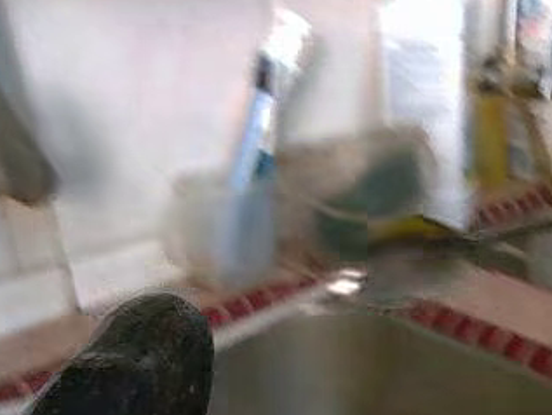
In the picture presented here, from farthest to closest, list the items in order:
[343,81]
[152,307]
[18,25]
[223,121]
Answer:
[343,81] > [223,121] > [18,25] > [152,307]

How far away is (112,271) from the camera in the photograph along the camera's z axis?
1.684 feet

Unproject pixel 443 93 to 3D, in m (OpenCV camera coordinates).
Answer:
(0.131, -0.089, 0.551)

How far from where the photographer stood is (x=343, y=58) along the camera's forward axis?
1.971 feet

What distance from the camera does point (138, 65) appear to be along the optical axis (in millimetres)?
503

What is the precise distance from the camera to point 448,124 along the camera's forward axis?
0.555 metres

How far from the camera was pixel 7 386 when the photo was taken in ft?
1.361

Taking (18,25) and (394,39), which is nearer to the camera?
(18,25)

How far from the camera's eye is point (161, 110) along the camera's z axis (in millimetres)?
517

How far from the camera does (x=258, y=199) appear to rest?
49.9 centimetres

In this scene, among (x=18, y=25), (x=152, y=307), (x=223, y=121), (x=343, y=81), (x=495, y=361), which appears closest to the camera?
(x=152, y=307)

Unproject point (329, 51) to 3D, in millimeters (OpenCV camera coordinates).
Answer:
(45, -127, 592)

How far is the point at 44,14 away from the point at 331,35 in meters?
0.226

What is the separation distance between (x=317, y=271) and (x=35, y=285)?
0.190 meters

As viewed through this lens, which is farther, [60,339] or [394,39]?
[394,39]

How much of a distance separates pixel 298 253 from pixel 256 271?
35 millimetres

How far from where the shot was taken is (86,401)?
0.233 ft

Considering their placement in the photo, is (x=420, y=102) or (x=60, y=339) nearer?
(x=60, y=339)

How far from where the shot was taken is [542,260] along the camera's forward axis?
59.9 centimetres

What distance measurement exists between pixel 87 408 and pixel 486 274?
45.9cm

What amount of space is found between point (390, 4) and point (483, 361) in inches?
11.33

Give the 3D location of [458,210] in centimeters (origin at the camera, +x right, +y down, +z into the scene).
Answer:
(15.0, 0.2, 57.1)

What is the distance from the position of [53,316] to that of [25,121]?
12.9 cm
